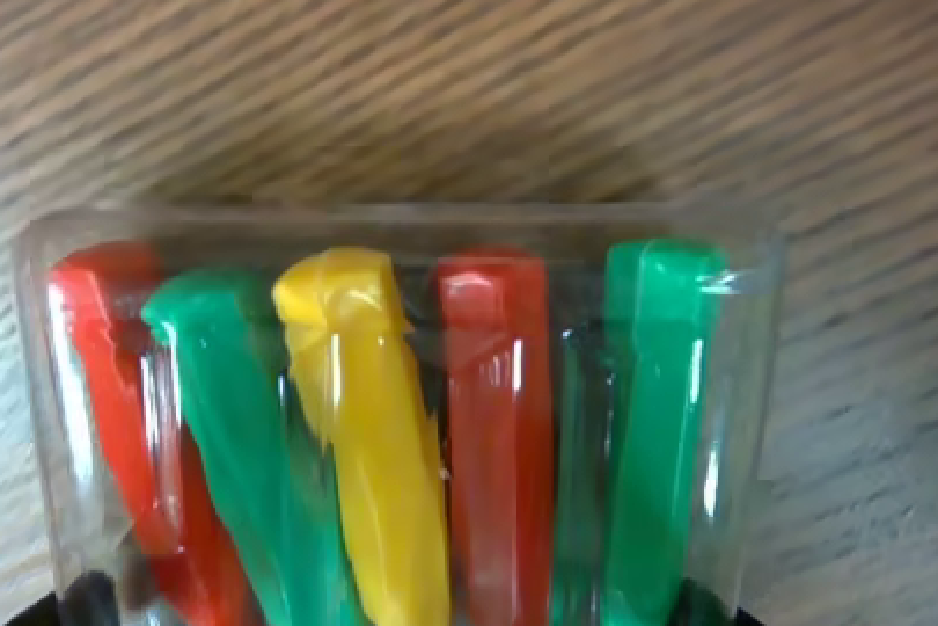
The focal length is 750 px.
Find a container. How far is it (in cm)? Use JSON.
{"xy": [397, 409], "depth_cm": 7.2}
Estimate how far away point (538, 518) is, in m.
0.075
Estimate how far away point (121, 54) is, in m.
0.082
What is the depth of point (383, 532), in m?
0.075
